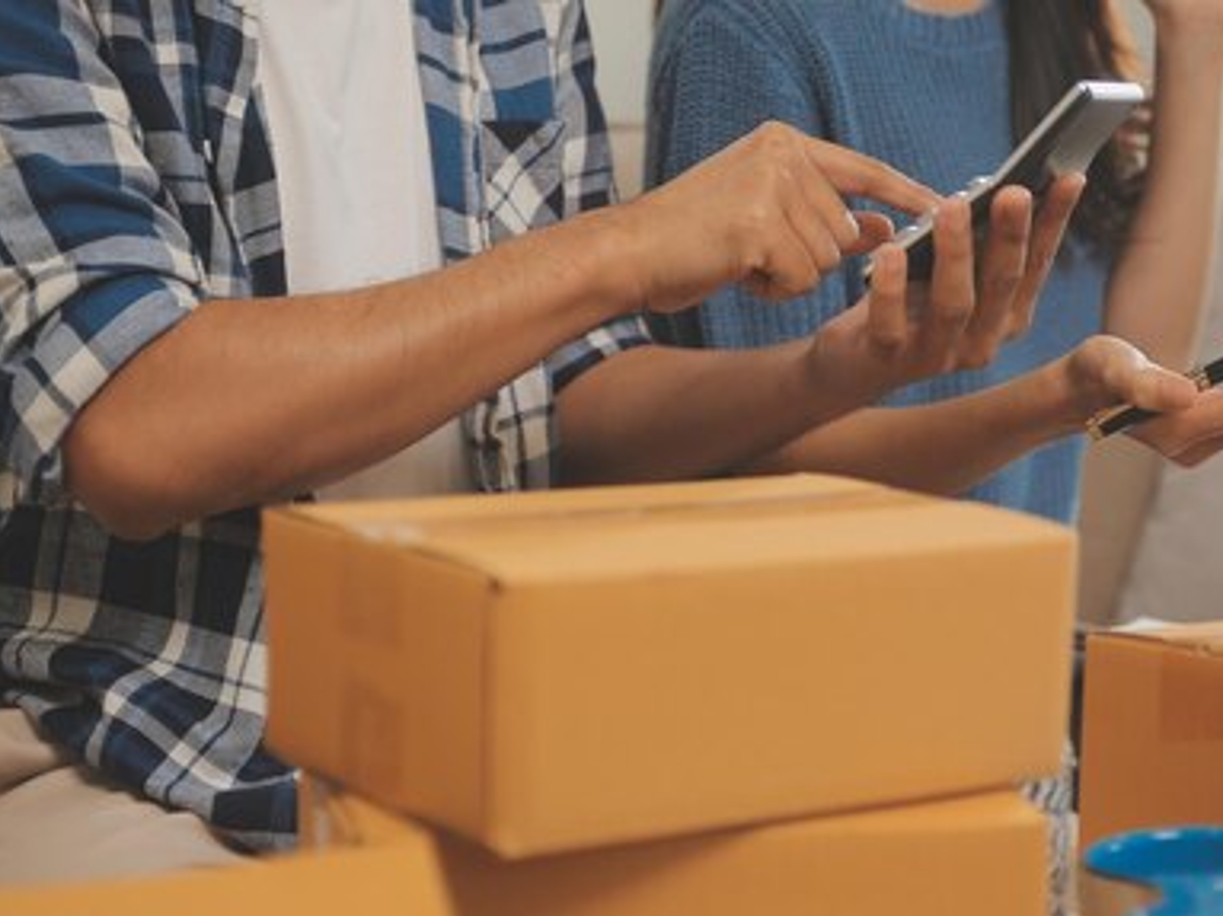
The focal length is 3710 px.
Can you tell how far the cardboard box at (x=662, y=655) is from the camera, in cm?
123.9
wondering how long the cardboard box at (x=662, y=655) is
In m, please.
0.270
